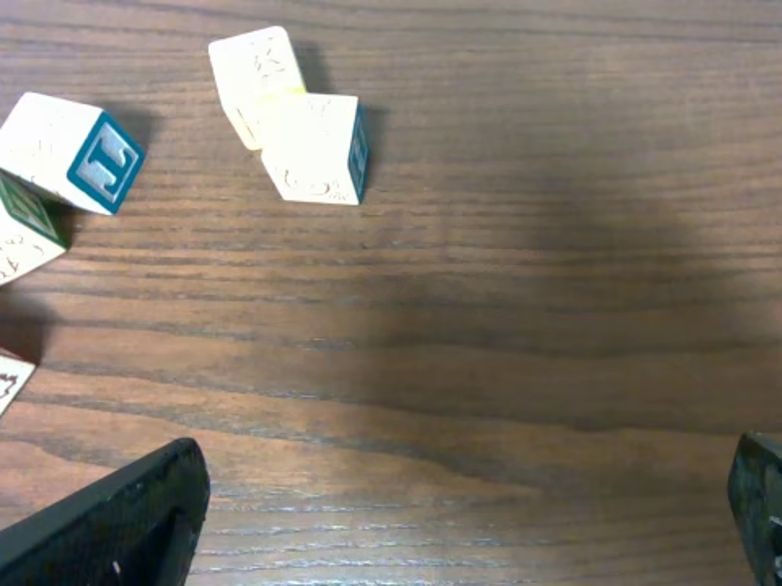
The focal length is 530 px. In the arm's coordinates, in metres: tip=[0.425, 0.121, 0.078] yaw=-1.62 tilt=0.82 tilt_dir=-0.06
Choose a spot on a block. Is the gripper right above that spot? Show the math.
Block: pixel (62, 145)
Spot straight below the gripper: (455, 494)
Offset right in the image ≈ -0.137 m
Offset up in the image ≈ 0.110 m
Image right, in the arm's axes = (cos(yaw), sin(yaw)) = (cos(-1.62), sin(-1.62)) = (-0.049, -0.999)
Image up, in the arm's axes = (-sin(yaw), cos(yaw)) = (0.999, -0.049)
Move = offset right × image right + offset up × image up = -0.137 × (-0.049, -0.999) + 0.110 × (0.999, -0.049) = (0.117, 0.131) m
New position = tip + move = (0.425, 0.121) + (0.117, 0.131) = (0.542, 0.252) m
Distance to move = √(0.117² + 0.131²) = 0.176 m
Lined up (within 0.02 m)? 0.176 ≥ 0.02, so no
